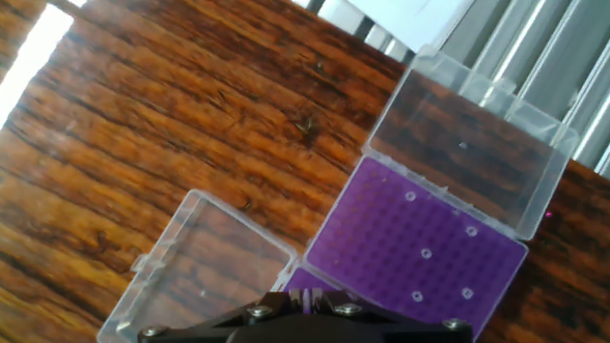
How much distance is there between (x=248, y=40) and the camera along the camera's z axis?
0.343 meters

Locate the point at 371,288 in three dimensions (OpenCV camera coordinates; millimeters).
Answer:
(43, 75, 299)

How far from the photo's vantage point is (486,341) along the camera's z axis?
344 millimetres

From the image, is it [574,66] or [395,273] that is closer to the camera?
[395,273]

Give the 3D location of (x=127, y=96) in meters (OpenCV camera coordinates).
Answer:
(-0.129, -0.054, 0.345)

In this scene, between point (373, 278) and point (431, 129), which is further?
point (431, 129)

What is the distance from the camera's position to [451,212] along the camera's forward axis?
0.298m

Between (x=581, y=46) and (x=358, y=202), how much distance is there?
209 millimetres

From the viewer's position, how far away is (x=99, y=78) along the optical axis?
1.130 ft

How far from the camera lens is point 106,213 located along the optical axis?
13.63 inches

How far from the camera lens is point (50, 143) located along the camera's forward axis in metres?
0.345

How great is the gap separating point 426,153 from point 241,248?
15.3cm

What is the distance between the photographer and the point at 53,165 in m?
0.346

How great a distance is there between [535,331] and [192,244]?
260 mm

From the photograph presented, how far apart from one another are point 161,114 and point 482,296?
0.254m

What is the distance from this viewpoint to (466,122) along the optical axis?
1.122 ft

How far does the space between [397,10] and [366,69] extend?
48 millimetres

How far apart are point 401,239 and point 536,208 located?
11.1 centimetres

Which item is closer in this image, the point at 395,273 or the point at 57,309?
the point at 395,273

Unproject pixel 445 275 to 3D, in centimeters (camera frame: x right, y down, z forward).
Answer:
(8.9, 6.6, 29.7)

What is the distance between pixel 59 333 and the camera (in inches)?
13.71
